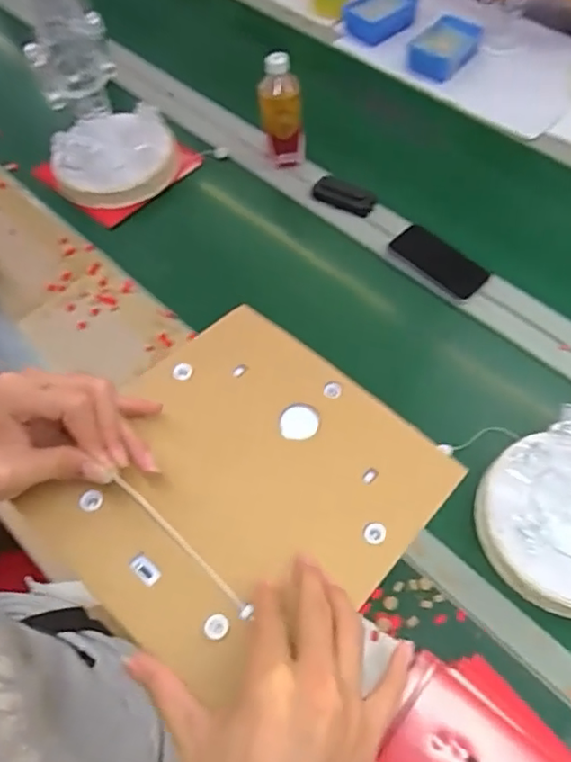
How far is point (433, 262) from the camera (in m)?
0.91
